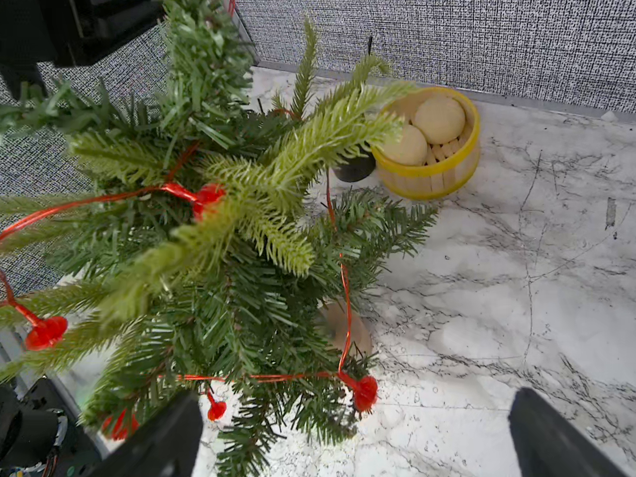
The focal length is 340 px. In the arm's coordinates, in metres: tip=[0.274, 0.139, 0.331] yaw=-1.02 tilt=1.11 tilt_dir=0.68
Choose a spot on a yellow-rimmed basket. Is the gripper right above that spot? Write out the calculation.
Yellow-rimmed basket: pixel (429, 182)
Where the gripper would land: (438, 467)
Error right in the image ≈ 0.033 m, ignoring height (the point only appears left of the landing spot because of the viewpoint)
Error up in the image ≈ 0.314 m
Image right, in the arm's axes = (cos(yaw), sin(yaw)) = (cos(-1.02), sin(-1.02)) = (0.523, -0.852)
Image up, in the arm's axes = (-sin(yaw), cos(yaw)) = (0.852, 0.523)
Move = error right * image right + error up * image up = 0.033 * (0.523, -0.852) + 0.314 * (0.852, 0.523) = (0.285, 0.136) m
New position = tip + move = (0.274, 0.139) + (0.285, 0.136) = (0.559, 0.275) m
Distance to move = sqrt(0.285^2 + 0.136^2) = 0.316 m
Lined up (within 0.02 m)? 0.316 >= 0.02, so no
